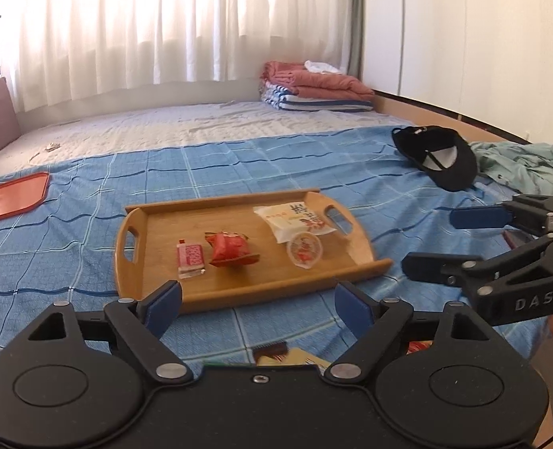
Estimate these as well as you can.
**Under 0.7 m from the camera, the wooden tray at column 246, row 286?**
yes

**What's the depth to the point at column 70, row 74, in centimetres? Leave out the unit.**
120.1

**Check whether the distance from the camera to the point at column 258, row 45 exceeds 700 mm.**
yes

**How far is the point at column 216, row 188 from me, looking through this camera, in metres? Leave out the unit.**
0.628

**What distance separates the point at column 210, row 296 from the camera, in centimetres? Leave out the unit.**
32.7

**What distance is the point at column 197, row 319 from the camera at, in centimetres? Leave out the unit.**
32.3

